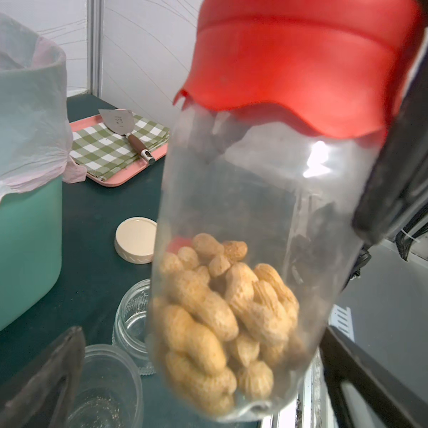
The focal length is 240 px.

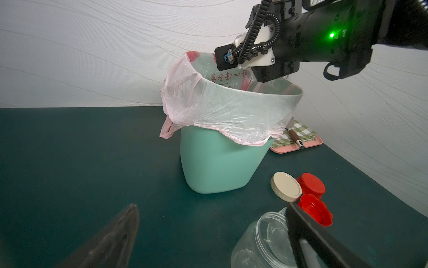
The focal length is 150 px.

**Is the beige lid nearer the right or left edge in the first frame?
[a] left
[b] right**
a

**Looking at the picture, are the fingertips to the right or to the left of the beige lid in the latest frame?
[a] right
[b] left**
b

